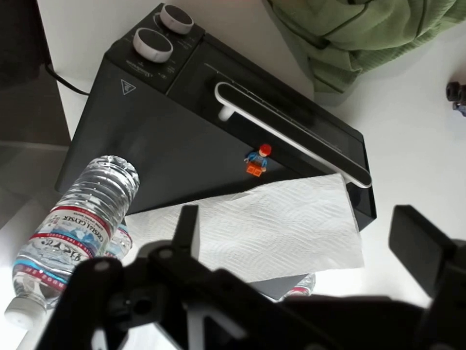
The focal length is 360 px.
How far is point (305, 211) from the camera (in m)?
0.416
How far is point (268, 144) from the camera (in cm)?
40.1
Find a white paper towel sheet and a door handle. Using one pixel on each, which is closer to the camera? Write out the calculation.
White paper towel sheet: at (279, 231), depth ~ 44.5 cm
Door handle: at (239, 103), depth ~ 35.8 cm
Depths: 35.8 < 44.5
Closer to the camera: door handle
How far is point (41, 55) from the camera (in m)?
1.052
